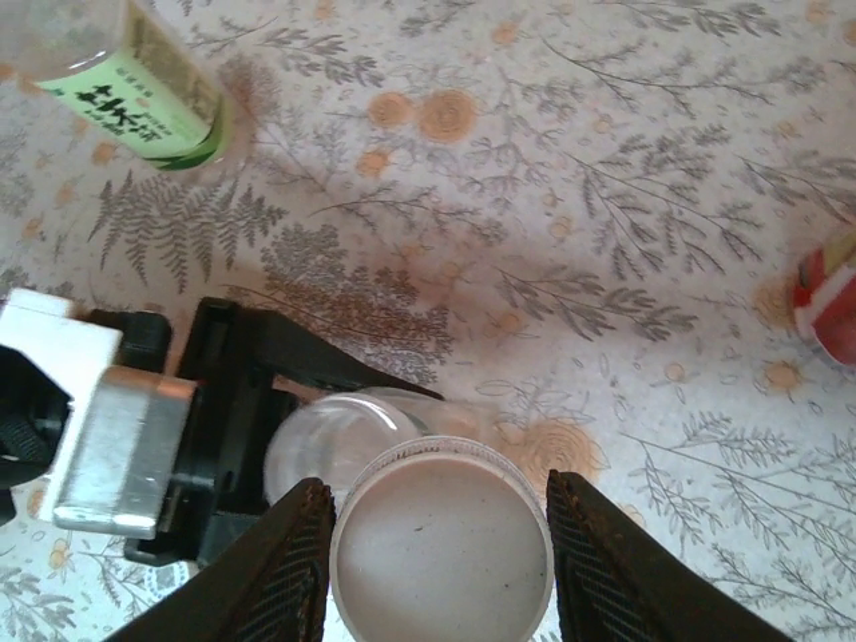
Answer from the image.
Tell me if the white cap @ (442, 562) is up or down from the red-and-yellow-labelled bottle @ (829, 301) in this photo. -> down
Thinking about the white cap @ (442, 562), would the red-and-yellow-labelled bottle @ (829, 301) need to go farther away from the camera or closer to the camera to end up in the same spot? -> closer
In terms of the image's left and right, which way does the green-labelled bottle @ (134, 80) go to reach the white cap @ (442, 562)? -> right
